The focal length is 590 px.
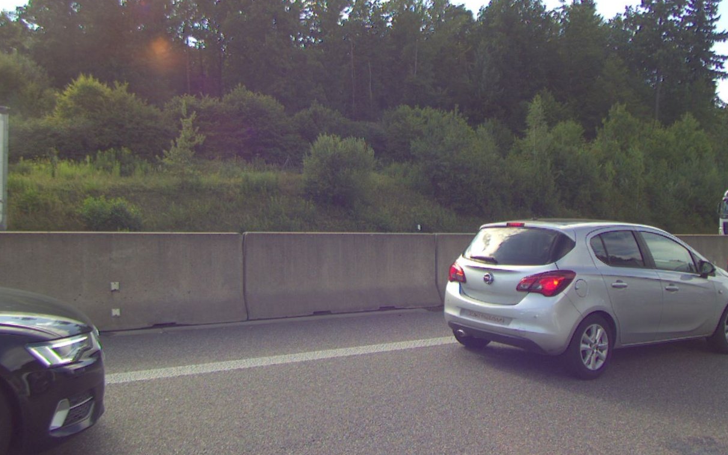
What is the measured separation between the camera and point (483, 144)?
4227 centimetres

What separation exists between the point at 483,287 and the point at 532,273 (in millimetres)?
549

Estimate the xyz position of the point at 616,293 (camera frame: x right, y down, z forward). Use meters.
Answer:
(2.48, 0.62, 6.05)

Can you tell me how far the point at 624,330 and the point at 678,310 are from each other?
0.86 metres

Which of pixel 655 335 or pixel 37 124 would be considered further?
pixel 37 124

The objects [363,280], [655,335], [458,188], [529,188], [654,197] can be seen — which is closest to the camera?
[655,335]

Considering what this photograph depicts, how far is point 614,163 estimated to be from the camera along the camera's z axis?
5163 centimetres

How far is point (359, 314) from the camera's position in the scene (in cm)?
864

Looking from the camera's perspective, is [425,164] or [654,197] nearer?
[425,164]

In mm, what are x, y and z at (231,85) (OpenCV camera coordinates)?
(-9394, -9695, 41316)

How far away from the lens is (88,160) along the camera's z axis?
3255cm

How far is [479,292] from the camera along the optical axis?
20.4 feet

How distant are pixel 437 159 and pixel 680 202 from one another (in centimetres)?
2696

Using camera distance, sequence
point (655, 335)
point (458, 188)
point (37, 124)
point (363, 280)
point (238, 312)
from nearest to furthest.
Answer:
point (655, 335), point (238, 312), point (363, 280), point (37, 124), point (458, 188)

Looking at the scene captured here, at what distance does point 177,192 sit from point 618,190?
37197 millimetres

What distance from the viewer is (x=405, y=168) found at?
4294cm

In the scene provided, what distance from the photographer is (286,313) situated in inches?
333

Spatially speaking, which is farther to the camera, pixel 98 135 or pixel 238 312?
pixel 98 135

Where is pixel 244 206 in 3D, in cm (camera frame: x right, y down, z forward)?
(-649, -109, 3161)

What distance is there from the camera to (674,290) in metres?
6.55

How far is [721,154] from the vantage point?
222ft

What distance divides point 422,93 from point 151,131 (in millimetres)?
38403

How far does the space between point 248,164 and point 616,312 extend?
35324mm
